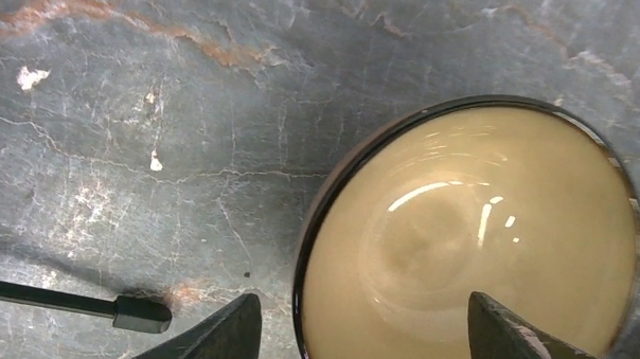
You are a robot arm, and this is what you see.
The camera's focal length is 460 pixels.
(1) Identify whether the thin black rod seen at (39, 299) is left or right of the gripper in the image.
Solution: left
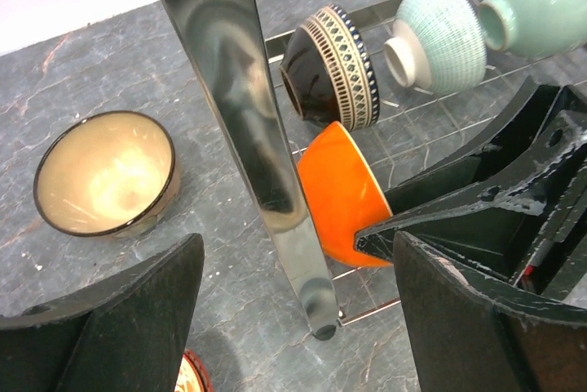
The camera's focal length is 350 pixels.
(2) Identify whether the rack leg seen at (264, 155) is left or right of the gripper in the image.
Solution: left
